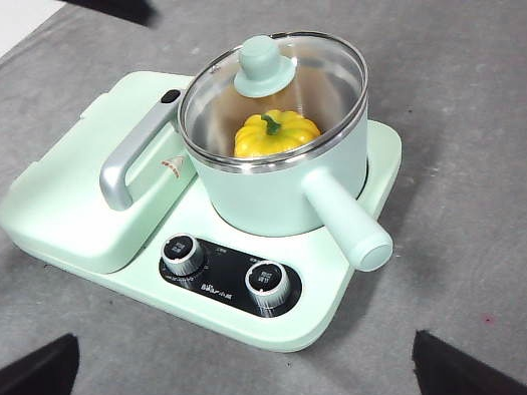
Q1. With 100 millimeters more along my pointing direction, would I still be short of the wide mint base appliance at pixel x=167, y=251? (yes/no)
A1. yes

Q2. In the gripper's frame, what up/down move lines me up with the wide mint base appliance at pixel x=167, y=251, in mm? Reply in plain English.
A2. Shift 77 millimeters down.

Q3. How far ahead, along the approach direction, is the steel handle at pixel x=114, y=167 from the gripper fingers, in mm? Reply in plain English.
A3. Looks like 288 millimeters.

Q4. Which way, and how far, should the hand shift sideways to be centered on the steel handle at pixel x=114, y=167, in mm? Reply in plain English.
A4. 114 millimeters to the left, more or less.

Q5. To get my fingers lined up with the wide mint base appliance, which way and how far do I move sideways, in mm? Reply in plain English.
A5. Should be 67 millimeters to the left.

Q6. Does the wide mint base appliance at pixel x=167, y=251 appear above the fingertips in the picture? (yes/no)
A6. Yes.

